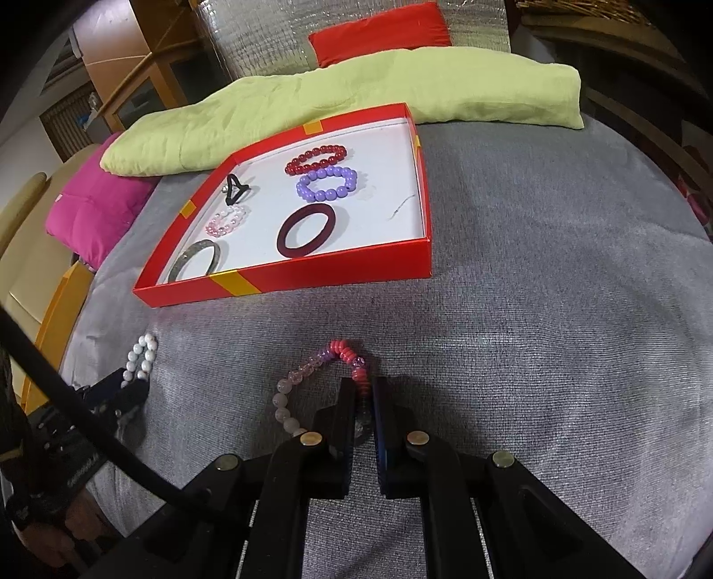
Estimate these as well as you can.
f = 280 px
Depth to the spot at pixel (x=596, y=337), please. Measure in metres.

Its depth is about 0.107 metres.

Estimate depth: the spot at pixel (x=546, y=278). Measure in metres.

The depth is 0.135 metres.

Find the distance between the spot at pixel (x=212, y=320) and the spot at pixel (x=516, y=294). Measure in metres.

Estimated: 0.200 metres.

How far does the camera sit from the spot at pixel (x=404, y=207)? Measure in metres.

Looks like 0.186 metres.

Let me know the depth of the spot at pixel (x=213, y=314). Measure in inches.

Depth: 7.1 inches.

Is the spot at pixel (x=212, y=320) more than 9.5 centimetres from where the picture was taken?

Yep

